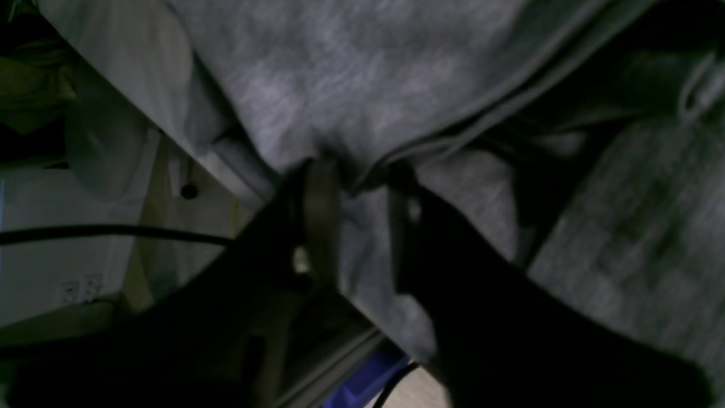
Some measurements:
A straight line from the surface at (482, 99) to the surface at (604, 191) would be 4.3 cm long.
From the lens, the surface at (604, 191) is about 8.4 cm away.
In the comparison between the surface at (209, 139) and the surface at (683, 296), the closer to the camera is the surface at (683, 296).
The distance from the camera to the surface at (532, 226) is 9.9 cm.
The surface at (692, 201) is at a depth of 7.4 cm.
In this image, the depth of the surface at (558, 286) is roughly 9.1 cm.
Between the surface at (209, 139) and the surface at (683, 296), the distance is 21.6 cm.
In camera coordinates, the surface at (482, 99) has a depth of 9.9 cm.
